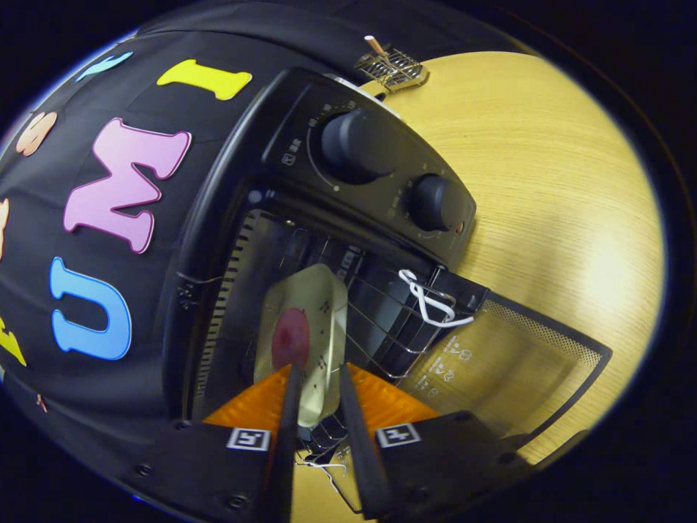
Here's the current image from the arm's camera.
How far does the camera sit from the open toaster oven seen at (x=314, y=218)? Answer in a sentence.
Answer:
The z-distance from the camera to the open toaster oven seen at (x=314, y=218) is 4.1 inches.
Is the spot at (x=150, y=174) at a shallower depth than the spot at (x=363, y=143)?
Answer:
no
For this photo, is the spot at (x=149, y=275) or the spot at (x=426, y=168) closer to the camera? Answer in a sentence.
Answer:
Looking at the spot at (x=149, y=275) and the spot at (x=426, y=168), the camera sits closer to the spot at (x=426, y=168).
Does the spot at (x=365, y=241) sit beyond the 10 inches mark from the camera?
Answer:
no
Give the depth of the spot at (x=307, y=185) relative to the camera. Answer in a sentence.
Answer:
The camera's distance to the spot at (x=307, y=185) comes out to 3.6 inches.
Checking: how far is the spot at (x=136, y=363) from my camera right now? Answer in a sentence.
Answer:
From where the picture was taken, the spot at (x=136, y=363) is about 16.4 inches away.
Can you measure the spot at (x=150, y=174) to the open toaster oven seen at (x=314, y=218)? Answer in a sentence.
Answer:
The vector from the spot at (x=150, y=174) to the open toaster oven seen at (x=314, y=218) has a length of 23.2 inches.
